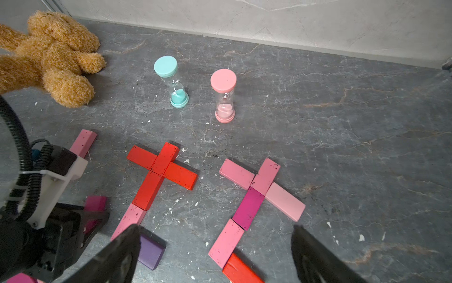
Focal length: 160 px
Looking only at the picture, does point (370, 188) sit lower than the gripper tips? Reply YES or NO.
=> NO.
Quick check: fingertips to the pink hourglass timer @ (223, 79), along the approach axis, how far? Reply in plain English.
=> The remaining forward travel before the fingers are even with the pink hourglass timer @ (223, 79) is 21.9 centimeters.
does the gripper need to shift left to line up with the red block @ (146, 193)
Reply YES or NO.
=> YES
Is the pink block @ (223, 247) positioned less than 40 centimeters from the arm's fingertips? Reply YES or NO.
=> YES
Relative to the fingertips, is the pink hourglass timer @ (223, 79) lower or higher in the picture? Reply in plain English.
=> The pink hourglass timer @ (223, 79) is higher in the picture.
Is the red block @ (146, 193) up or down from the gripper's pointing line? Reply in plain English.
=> For pointing at the red block @ (146, 193), the required vertical shift in the gripper's frame is down.
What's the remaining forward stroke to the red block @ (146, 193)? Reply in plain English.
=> Counting only the direction the gripper points, the red block @ (146, 193) is ahead of the jaw tips by 15.3 centimeters.
